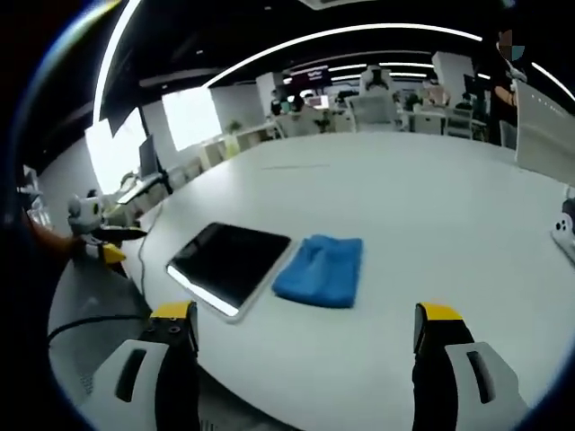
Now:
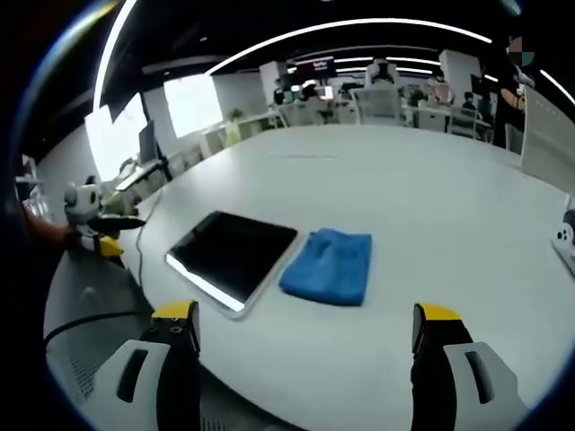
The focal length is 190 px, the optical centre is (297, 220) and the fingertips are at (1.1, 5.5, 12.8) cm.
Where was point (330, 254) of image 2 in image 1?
[322, 259]
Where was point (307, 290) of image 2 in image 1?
[299, 294]
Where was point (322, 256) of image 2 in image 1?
[313, 261]
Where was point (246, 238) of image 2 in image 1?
[243, 247]
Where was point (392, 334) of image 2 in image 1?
[385, 335]
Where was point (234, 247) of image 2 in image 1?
[231, 256]
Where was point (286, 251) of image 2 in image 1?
[279, 258]
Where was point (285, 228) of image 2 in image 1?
[279, 236]
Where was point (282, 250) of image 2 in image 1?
[276, 256]
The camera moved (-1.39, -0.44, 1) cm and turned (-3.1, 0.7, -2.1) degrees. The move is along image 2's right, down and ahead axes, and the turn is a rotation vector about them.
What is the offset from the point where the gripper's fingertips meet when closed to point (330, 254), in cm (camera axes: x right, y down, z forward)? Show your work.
Same point in image 1: (322, 259)
Lens distortion: small
With the camera's turn undone = (322, 259) rotated by (3.1, -0.7, 2.1) degrees = (318, 249)
Parallax in x = 318 - 330 = -12 px
Pixels from centre = 318 - 297 = 21 px
Depth = (focal length * move right - pixels from centre * move ahead) / parallax = (190 * (-1.39) - 21 * 1) / (-12) = (-264.1 - 21) / (-12) = -285.1 / (-12) = 23.8 cm
Right of the camera ~ 4.3 cm
Down from the camera ~ 4.4 cm
Offset = (right, down, depth) - fingertips = (4.3, 4.4, 23.8) - (1.1, 5.5, 12.8) = (3.2, -1.1, 11.0) cm
If I closed now, would that point be between the fingertips? no
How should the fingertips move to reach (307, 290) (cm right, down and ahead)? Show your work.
Same point in image 1: (299, 294)
Lens distortion: small
With the camera's turn undone = (299, 294) rotated by (3.1, -0.7, 2.1) degrees = (294, 282)
Parallax in x = 294 - 307 = -13 px
Pixels from centre = 294 - 297 = -3 px
Depth = (focal length * move right - pixels from centre * move ahead) / parallax = (190 * (-1.39) - (-3) * 1) / (-13) = (-264.1 - (-3)) / (-13) = -261.1 / (-13) = 20.1 cm
Right of the camera ~ 1.2 cm
Down from the camera ~ 7.8 cm
Offset = (right, down, depth) - fingertips = (1.2, 7.8, 20.1) - (1.1, 5.5, 12.8) = (0.1, 2.3, 7.3) cm
If I closed now, would that point be between the fingertips? no
